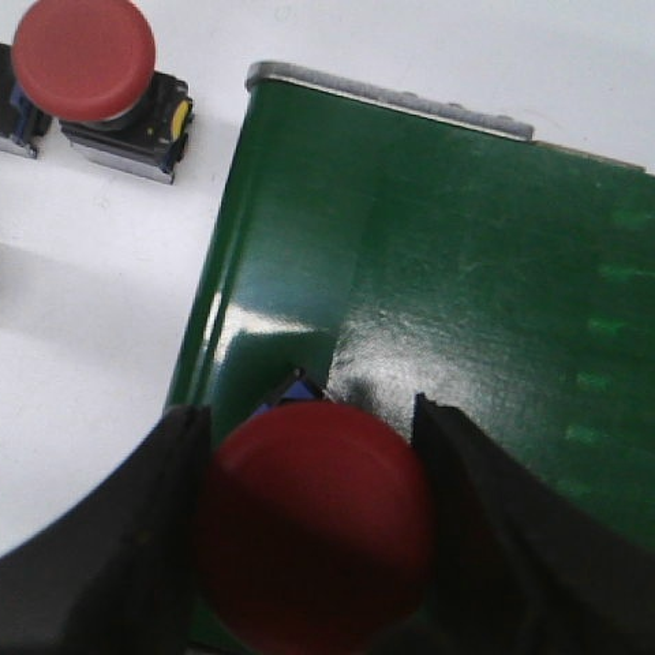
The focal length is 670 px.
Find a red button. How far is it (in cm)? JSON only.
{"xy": [83, 53], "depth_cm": 18.0}
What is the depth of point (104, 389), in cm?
24.5
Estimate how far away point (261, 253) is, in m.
0.181
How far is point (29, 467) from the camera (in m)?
0.242
